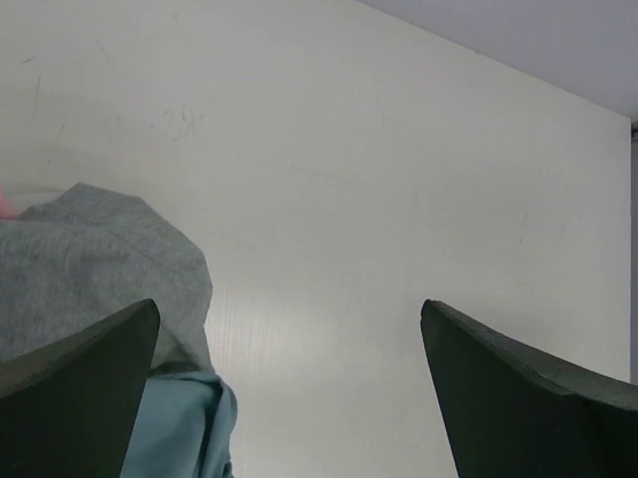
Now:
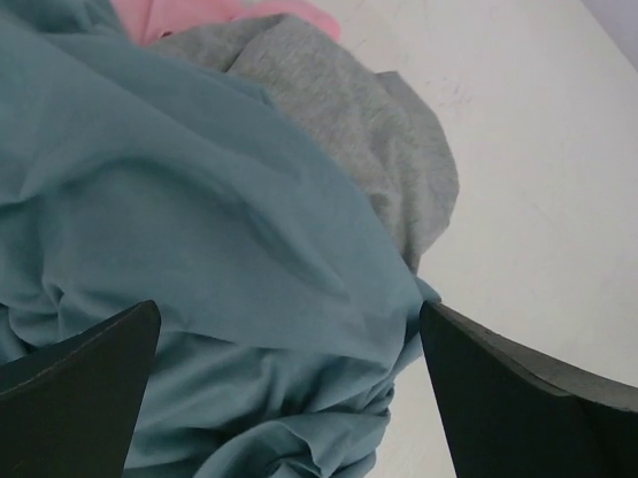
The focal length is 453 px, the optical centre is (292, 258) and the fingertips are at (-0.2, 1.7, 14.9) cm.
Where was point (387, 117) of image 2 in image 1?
[80, 250]
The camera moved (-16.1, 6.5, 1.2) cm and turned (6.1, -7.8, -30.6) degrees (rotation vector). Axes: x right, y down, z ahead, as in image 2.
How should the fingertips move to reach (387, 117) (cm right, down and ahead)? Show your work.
Same point in image 1: (80, 250)
Lens distortion: small
Corrected for the turn = (80, 250) rotated by (-6.1, 7.8, 30.6) degrees = (169, 210)
Shift in x = 169 - 387 = -218 px
Pixels from centre = 169 - 292 = -123 px
Depth = (focal length · move right - pixels from centre · move ahead) / shift = (453 · (-16.1) - (-123) · 1.2) / (-218) = (-7293.3 - (-147.6)) / (-218) = -7145.7 / (-218) = 32.8 cm
Right of the camera ≈ 7.0 cm
Down from the camera ≈ -10.3 cm
Offset = (right, down, depth) - fingertips = (7.0, -10.3, 32.8) - (-0.2, 1.7, 14.9) = (7.2, -12.0, 17.9) cm
If I closed now, would that point be between the fingertips? no
